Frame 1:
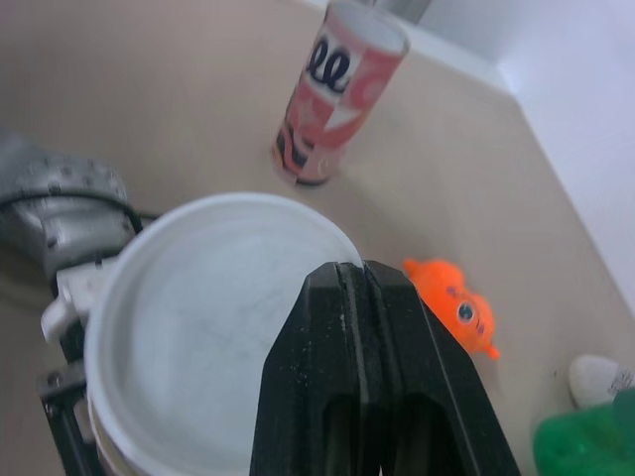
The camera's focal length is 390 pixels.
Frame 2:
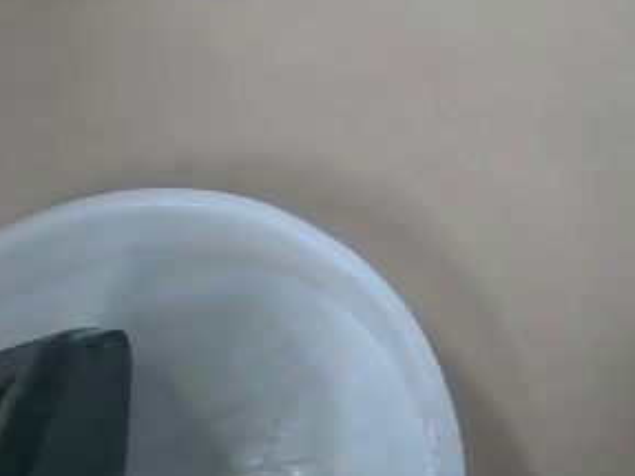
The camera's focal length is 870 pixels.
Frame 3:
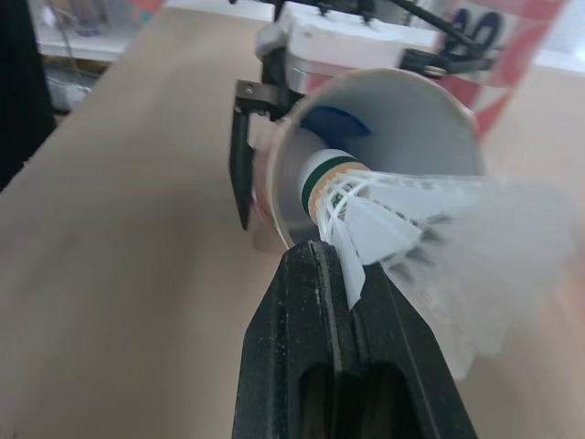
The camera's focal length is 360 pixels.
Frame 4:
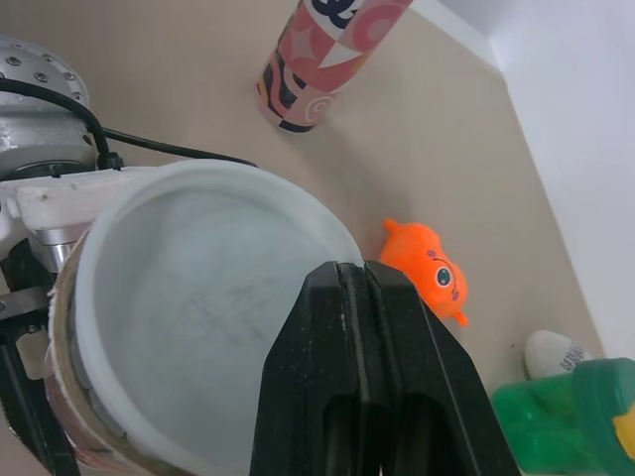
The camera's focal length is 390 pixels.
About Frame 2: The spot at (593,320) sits 106 millimeters from the camera.
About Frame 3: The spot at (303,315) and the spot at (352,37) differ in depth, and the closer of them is the spot at (303,315).
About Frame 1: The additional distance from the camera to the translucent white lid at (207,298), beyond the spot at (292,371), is 40 millimeters.
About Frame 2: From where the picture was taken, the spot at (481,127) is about 119 millimeters away.
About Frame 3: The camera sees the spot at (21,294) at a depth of 179 millimeters.
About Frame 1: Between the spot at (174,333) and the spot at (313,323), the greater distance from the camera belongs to the spot at (174,333).
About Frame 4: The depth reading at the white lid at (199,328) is 98 millimeters.
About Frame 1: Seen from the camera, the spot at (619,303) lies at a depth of 506 millimeters.
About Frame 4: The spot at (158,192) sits 89 millimeters from the camera.
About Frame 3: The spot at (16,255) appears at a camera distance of 195 millimeters.
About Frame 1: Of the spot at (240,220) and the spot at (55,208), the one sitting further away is the spot at (55,208).
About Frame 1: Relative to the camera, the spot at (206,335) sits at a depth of 99 millimeters.
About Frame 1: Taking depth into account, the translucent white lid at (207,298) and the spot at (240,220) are 23 millimeters apart.
